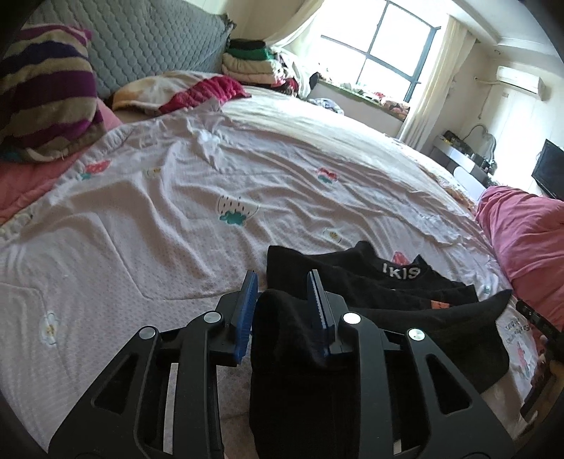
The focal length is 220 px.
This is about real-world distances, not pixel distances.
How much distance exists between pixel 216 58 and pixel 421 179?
1553 millimetres

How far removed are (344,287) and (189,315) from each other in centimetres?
15.5

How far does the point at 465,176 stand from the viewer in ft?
5.86

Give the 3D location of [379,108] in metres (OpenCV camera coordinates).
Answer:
(1.286, -1.522, 2.351)

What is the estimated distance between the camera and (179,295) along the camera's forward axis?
0.601ft

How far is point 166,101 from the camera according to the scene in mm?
518

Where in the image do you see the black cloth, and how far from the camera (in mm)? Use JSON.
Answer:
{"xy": [405, 317], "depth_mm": 174}

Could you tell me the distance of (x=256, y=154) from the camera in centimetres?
44.8

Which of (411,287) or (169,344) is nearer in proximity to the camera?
(169,344)

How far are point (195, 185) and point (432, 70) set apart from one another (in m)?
3.19

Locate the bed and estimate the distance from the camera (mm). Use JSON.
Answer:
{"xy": [176, 212], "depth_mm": 263}

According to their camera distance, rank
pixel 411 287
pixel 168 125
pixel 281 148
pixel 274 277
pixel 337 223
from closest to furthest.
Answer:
pixel 274 277 < pixel 411 287 < pixel 337 223 < pixel 168 125 < pixel 281 148

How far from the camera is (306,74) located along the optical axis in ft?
6.65

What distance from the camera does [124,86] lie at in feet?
1.62

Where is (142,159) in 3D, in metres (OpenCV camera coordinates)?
(-0.247, -0.116, 0.317)

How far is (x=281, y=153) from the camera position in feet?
1.63

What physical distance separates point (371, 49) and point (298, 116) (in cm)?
284.1

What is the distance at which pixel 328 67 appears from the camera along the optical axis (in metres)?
2.46

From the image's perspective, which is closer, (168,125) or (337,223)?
(337,223)
